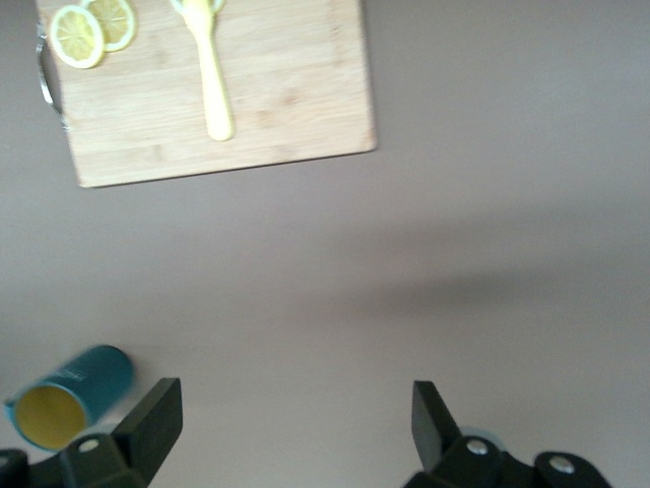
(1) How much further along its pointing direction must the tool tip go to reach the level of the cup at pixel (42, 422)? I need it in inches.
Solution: Estimated 10.2 in.
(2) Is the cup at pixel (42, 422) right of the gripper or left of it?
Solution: Should be left.
